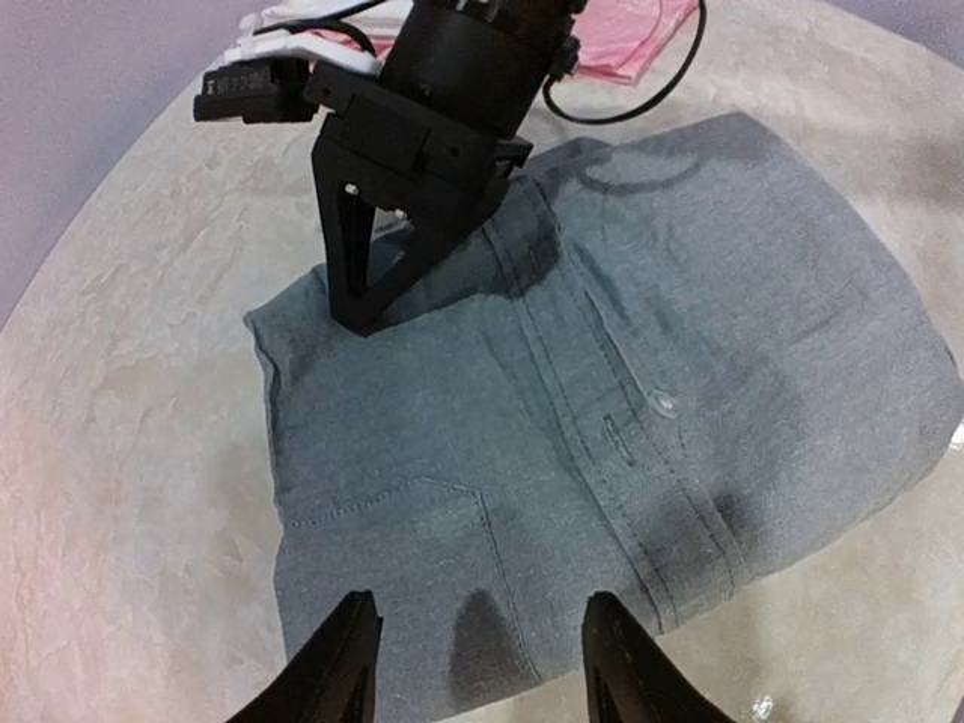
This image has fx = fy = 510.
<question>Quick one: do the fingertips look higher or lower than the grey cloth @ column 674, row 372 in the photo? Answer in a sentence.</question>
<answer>In the photo, the fingertips appear lower than the grey cloth @ column 674, row 372.</answer>
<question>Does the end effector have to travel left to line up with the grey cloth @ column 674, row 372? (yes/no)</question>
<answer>No.</answer>
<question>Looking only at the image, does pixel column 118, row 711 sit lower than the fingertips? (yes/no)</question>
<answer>Yes.</answer>
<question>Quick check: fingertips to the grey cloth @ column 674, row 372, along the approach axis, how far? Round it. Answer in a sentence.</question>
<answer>The axial distance from the jaws to the grey cloth @ column 674, row 372 is 9cm.</answer>
